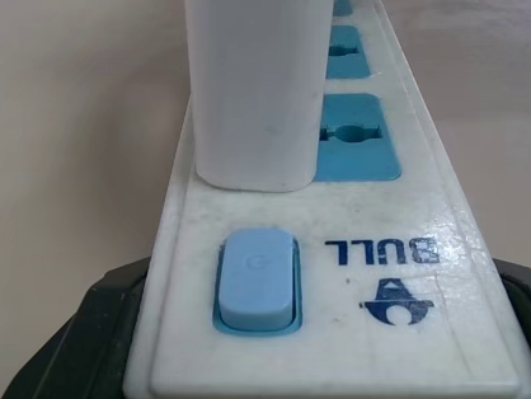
width of the blue rocker switch located at x=258, y=278? 1.2 centimetres
Find the real distance, not the image one, between the charger located at x=255, y=56 and the blue rocker switch located at x=258, y=278. 3.3 centimetres
Depth reading at the blue rocker switch located at x=258, y=278? 7.5 centimetres
